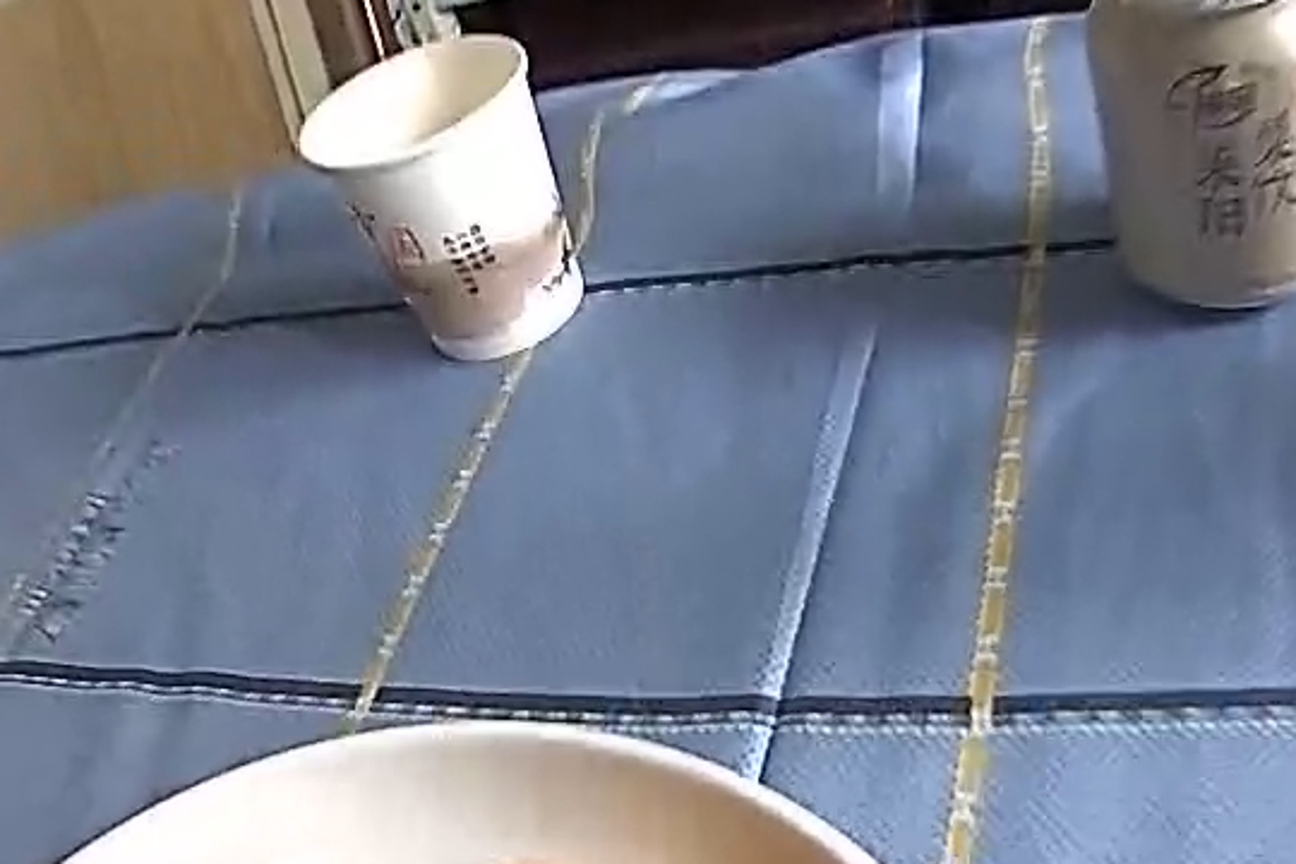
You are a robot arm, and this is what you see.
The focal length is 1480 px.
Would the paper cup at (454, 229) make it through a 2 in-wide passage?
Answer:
no
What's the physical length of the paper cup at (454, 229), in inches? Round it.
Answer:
4 in
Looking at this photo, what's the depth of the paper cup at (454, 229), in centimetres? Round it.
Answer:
43 cm
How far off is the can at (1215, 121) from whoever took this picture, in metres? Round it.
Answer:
0.33 m
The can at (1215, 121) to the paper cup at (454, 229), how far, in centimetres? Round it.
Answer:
22 cm
